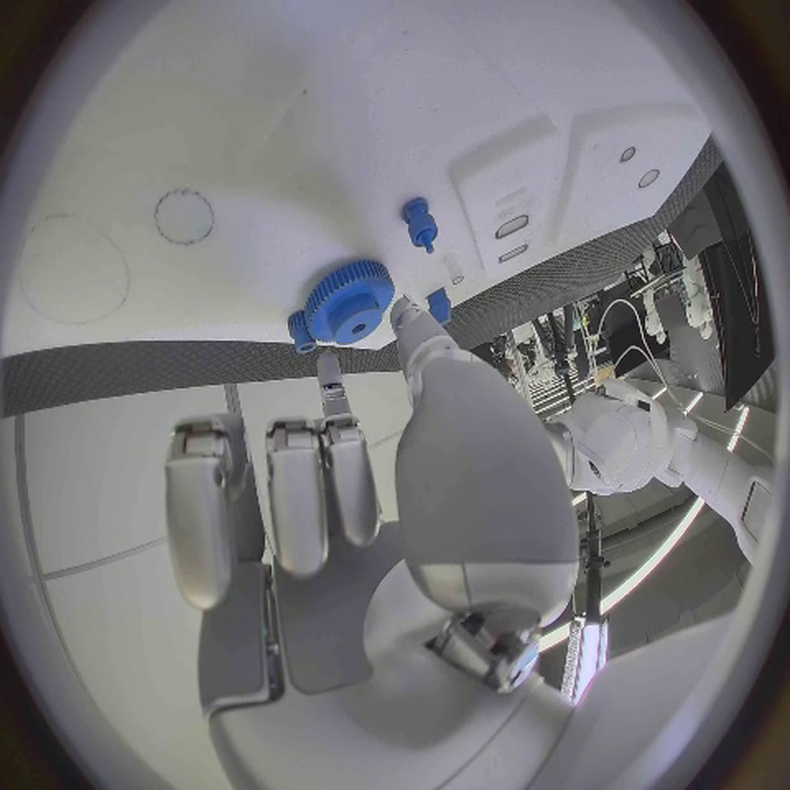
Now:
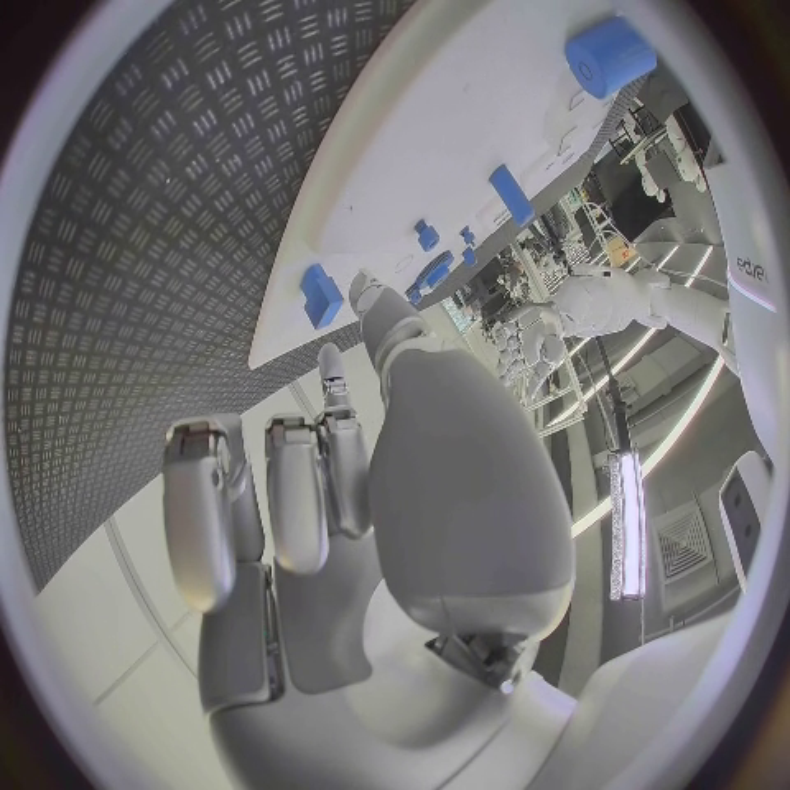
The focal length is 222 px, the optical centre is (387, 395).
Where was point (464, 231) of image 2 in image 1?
[415, 207]
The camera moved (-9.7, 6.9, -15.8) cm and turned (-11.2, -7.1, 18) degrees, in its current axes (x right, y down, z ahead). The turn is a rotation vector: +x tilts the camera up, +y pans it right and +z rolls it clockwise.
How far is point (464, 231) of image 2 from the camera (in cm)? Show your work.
Match in image 1: (415, 207)
Lens distortion: too large to triangulate
Depth by eye ~ 23.4 cm
